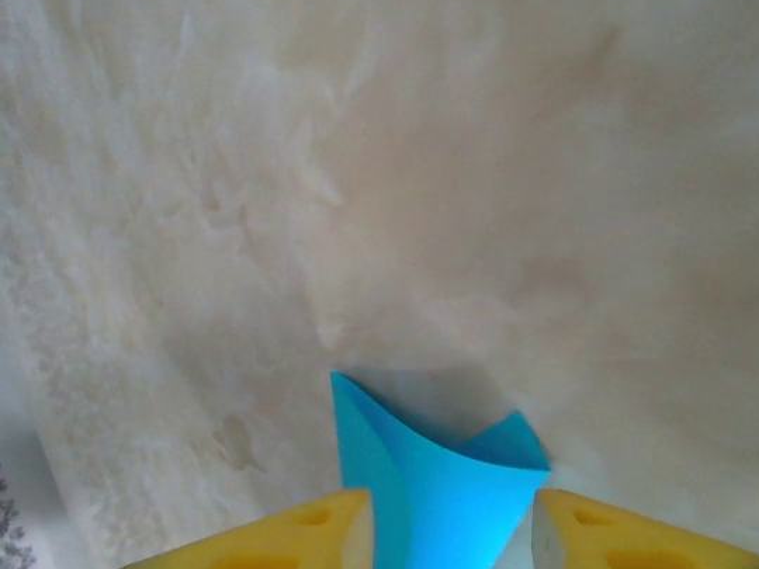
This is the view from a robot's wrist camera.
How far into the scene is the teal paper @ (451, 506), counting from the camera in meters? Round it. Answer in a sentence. The camera is separated from the teal paper by 0.14 m.
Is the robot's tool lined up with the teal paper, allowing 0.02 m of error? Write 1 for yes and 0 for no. 0
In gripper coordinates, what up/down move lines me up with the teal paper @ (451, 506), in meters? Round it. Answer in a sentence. The up/down offset of the teal paper @ (451, 506) from the tool axis, in the tool frame, is 0.03 m down.
